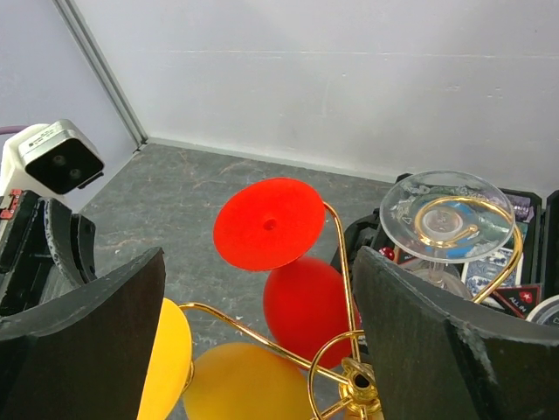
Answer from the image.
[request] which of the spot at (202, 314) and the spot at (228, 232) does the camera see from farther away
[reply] the spot at (202, 314)
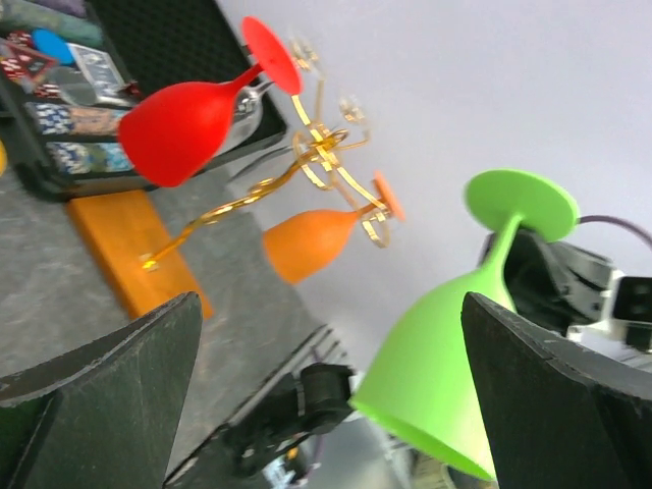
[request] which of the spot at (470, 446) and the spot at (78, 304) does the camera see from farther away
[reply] the spot at (78, 304)
